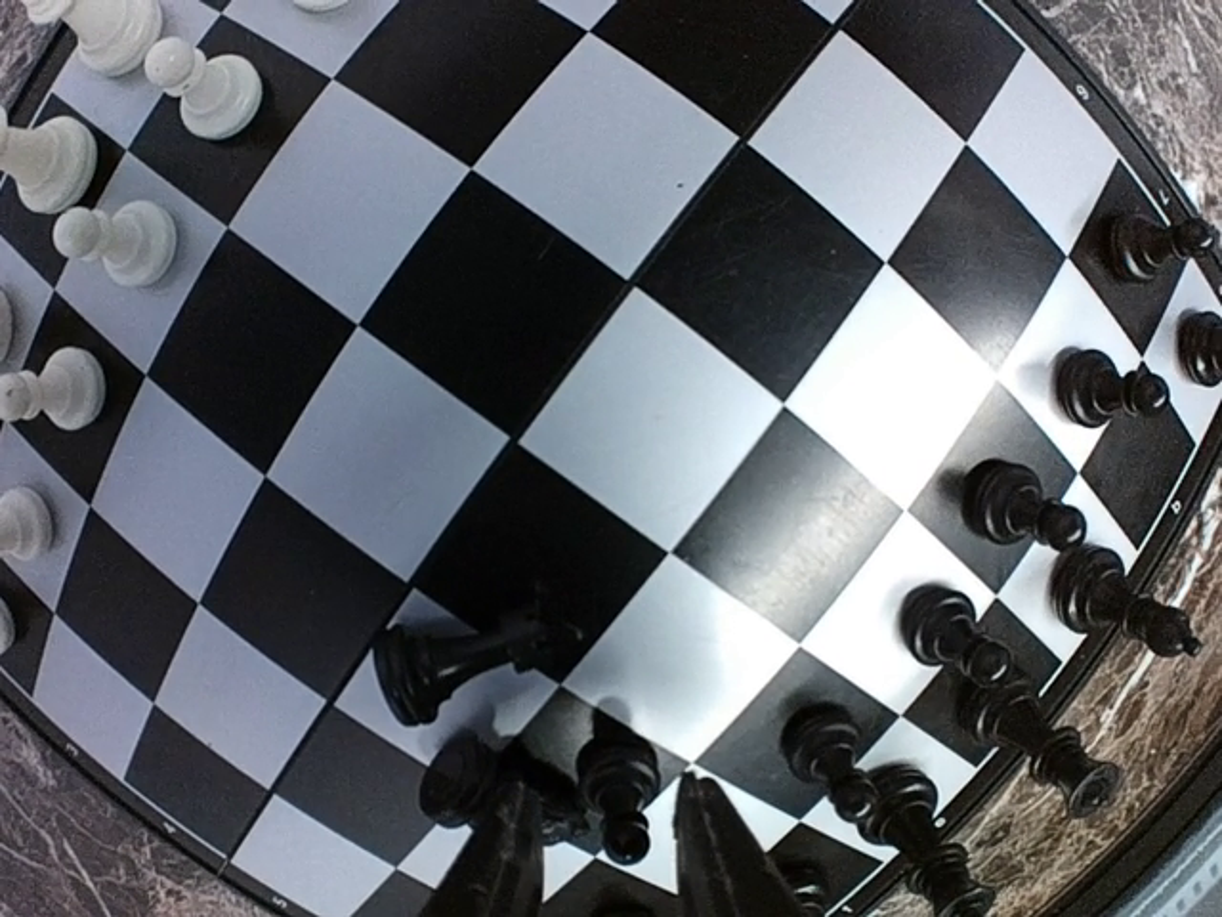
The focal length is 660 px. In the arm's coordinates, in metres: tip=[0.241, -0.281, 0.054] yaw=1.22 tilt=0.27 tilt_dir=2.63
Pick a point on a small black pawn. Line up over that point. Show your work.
Small black pawn: at (1007, 507)
Spot straight below the gripper: (603, 730)
Error right in the picture ≈ 0.074 m
Error up in the picture ≈ 0.042 m
Picture right, in the arm's axes = (cos(yaw), sin(yaw)) = (cos(1.22), sin(1.22)) = (0.344, 0.939)
Picture up, in the arm's axes = (-sin(yaw), cos(yaw)) = (-0.939, 0.344)
Move = error right × picture right + error up × picture up = 0.074 × (0.344, 0.939) + 0.042 × (-0.939, 0.344) = (-0.014, 0.084) m
New position = tip + move = (0.241, -0.281) + (-0.014, 0.084) = (0.227, -0.197) m
Distance to move = √((-0.014)² + 0.084²) = 0.085 m
Already lined up (within 0.02 m)? 0.085 ≥ 0.02, so no
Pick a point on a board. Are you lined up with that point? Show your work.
Board: at (642, 310)
Spot straight below the gripper: (603, 730)
Error right in the picture ≈ 0.008 m
Error up in the picture ≈ 0.075 m
Picture right, in the arm's axes = (cos(yaw), sin(yaw)) = (cos(1.22), sin(1.22)) = (0.344, 0.939)
Picture up, in the arm's axes = (-sin(yaw), cos(yaw)) = (-0.939, 0.344)
Move = error right × picture right + error up × picture up = 0.008 × (0.344, 0.939) + 0.075 × (-0.939, 0.344) = (-0.068, 0.033) m
New position = tip + move = (0.241, -0.281) + (-0.068, 0.033) = (0.173, -0.248) m
Distance to move = √((-0.068)² + 0.033²) = 0.076 m
Lined up (within 0.02 m)? 0.076 ≥ 0.02, so no
